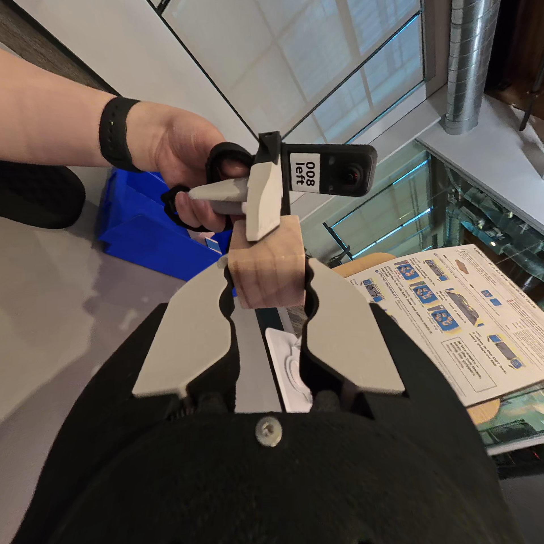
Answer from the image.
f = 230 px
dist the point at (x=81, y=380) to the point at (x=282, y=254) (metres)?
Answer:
0.26
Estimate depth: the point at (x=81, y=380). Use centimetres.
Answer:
23
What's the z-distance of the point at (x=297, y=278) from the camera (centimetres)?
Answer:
12
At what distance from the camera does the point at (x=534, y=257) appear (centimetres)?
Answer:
318
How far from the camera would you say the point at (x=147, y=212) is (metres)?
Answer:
0.45
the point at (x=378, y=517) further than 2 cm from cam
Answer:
Yes.
